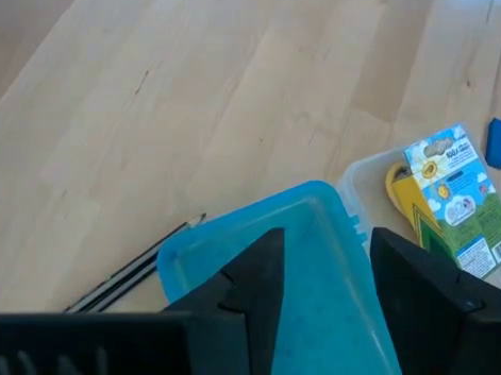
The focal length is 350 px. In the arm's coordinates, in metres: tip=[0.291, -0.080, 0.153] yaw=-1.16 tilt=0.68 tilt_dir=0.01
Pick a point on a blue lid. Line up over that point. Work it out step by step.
Blue lid: pixel (332, 331)
Going straight down, the gripper lands at: (244, 267)
Error right in the picture ≈ 0.070 m
Error up in the picture ≈ -0.048 m
Picture right, in the arm's axes = (cos(yaw), sin(yaw)) = (cos(-1.16), sin(-1.16)) = (0.399, -0.917)
Picture up, in the arm's axes = (-sin(yaw), cos(yaw)) = (0.917, 0.399)
Move = error right * picture right + error up * picture up = 0.070 * (0.399, -0.917) + (-0.048) * (0.917, 0.399) = (-0.016, -0.083) m
Goal = tip + move = (0.291, -0.080) + (-0.016, -0.083) = (0.275, -0.163) m
Length of the move = sqrt((-0.016)^2 + (-0.083)^2) = 0.085 m
Lined up before the move (within 0.02 m)? 0.085 >= 0.02, so no
